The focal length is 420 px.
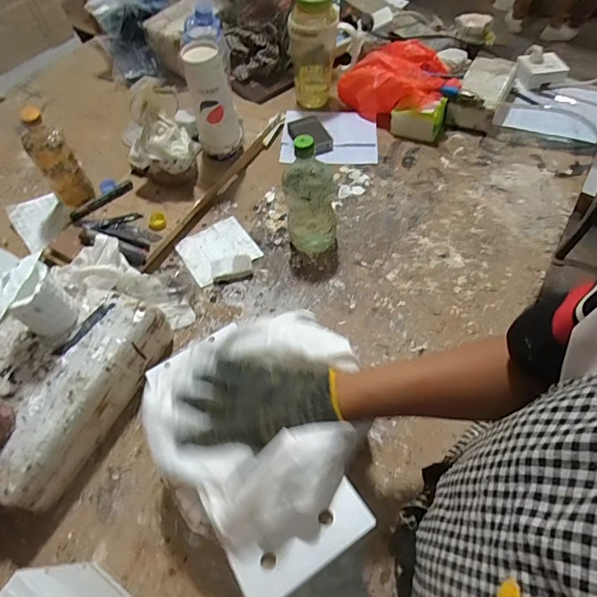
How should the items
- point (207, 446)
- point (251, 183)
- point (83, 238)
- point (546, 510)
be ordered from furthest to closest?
point (251, 183), point (83, 238), point (207, 446), point (546, 510)

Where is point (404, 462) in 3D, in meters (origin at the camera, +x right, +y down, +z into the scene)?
(0.136, 0.210, 0.543)

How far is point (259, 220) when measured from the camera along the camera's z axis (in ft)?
2.70

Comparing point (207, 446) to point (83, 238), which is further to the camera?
point (83, 238)

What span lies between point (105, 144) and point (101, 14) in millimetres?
380

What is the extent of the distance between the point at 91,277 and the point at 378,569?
22.05 inches

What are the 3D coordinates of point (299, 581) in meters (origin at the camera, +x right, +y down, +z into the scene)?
(0.001, 0.248, 0.371)

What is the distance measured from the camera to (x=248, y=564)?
38.2 centimetres

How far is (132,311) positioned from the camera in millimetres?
593

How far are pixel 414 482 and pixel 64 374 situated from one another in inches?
18.19

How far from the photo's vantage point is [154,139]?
762 mm

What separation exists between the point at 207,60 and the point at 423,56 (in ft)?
1.79

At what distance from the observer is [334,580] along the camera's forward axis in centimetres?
37.0

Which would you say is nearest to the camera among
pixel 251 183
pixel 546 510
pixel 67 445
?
pixel 546 510

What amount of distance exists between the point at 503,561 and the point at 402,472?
11.66 inches

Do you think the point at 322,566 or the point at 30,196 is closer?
the point at 322,566

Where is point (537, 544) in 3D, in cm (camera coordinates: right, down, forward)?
(12.6, 13.0, 22.3)

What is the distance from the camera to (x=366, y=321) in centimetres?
66.9

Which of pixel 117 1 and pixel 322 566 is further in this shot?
pixel 117 1

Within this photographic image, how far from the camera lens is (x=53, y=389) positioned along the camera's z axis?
529mm

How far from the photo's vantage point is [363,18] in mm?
1120

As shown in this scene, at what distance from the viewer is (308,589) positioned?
0.37 m

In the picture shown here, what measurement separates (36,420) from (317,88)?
0.91m
